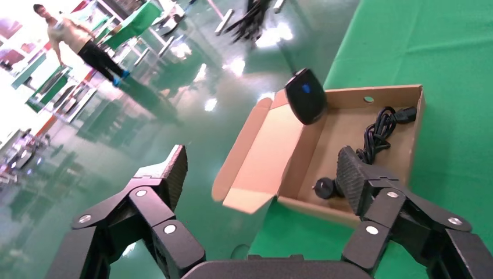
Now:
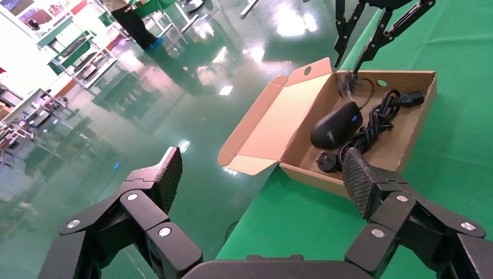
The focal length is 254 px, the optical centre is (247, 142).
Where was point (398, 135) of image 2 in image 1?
[397, 154]
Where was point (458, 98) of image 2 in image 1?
[449, 108]
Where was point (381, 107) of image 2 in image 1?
[376, 126]
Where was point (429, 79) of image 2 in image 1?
[417, 93]
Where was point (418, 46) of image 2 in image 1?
[399, 56]
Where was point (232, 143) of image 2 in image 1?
[224, 176]
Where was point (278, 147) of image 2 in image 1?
[273, 179]
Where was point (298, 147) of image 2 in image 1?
[293, 179]
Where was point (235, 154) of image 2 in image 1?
[229, 188]
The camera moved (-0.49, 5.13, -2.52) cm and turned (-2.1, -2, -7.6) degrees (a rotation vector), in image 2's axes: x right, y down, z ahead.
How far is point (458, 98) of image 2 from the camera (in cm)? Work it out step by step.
Match in image 1: (449, 108)
Lens distortion: small
Corrected for the turn = (449, 108) rotated by (2.1, 2, 7.6) degrees = (468, 126)
Parallax in y = 126 - 98 = 28 px
Pixels from centre = 126 - 142 = -16 px
Depth = (focal length * move down - pixels from centre * move ahead) / parallax = (254 * 5.13 - (-16) * (-2.52)) / 28 = (1303.02 - 40.32) / 28 = 1262.7 / 28 = 45.1 cm
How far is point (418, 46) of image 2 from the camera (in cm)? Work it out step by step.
Match in image 1: (399, 56)
Lens distortion: small
Corrected for the turn = (399, 56) rotated by (2.1, 2, 7.6) degrees = (424, 66)
Parallax in y = 66 - 46 = 20 px
Pixels from centre = 66 - 142 = -76 px
Depth = (focal length * move down - pixels from centre * move ahead) / parallax = (254 * 5.13 - (-76) * (-2.52)) / 20 = (1303.02 - 191.52) / 20 = 1111.5 / 20 = 55.6 cm
